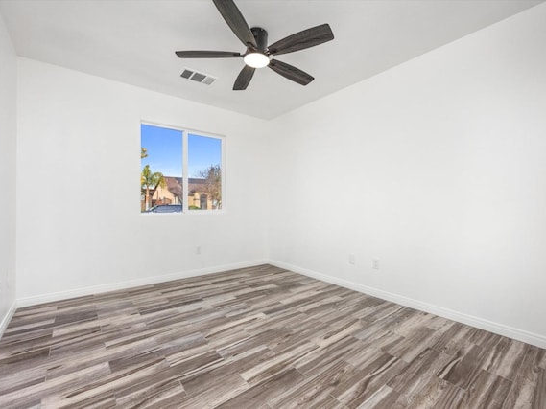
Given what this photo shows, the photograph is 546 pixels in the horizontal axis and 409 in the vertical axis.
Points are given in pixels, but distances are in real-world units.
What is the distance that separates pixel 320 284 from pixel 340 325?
50.2 inches

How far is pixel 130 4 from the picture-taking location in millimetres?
2186

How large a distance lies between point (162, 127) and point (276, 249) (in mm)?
2740

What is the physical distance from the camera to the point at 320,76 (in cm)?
330

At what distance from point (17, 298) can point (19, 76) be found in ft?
7.88

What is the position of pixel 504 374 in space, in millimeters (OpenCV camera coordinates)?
(1573, 1154, 1795)

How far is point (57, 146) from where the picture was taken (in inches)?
125

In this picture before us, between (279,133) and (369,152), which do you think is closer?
(369,152)

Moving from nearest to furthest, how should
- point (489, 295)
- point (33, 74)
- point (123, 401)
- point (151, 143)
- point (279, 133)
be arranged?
point (123, 401), point (489, 295), point (33, 74), point (151, 143), point (279, 133)

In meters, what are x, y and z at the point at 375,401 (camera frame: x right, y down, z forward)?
(0.60, 1.16, 1.56)

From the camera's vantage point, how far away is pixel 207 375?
181cm

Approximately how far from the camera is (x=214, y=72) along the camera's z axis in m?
3.24

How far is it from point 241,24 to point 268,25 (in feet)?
1.83

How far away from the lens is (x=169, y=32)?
2.52 meters

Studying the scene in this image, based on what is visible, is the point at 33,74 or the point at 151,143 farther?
the point at 151,143

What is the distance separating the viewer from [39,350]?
213 centimetres

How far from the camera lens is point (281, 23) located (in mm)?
2351

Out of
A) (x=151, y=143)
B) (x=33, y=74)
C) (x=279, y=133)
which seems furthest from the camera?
(x=279, y=133)

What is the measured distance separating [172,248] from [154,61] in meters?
2.45

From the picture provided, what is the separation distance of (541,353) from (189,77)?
14.3 feet

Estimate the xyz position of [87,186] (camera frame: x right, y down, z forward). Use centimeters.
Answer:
(-227, -22, 334)

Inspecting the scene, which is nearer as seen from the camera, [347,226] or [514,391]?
[514,391]

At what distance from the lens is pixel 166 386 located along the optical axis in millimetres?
1708
